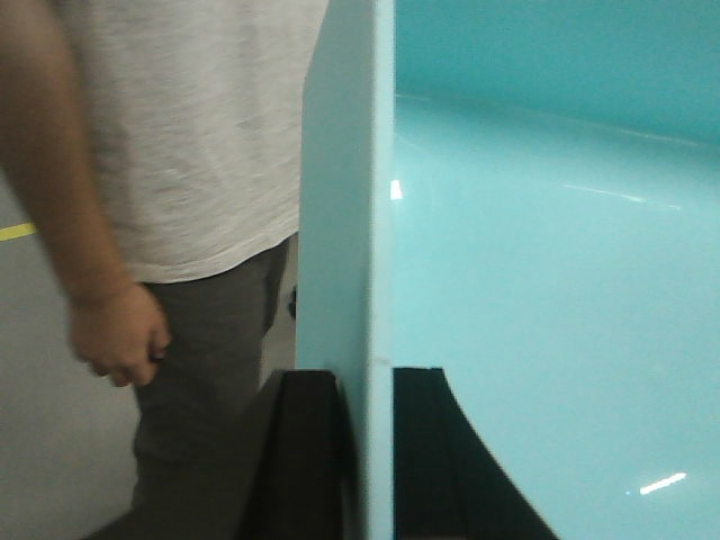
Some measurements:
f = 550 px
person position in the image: 192,135
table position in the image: No table in this image
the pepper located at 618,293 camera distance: No pepper in this image
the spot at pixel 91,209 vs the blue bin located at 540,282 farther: The spot at pixel 91,209
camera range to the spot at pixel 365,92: 11.2cm
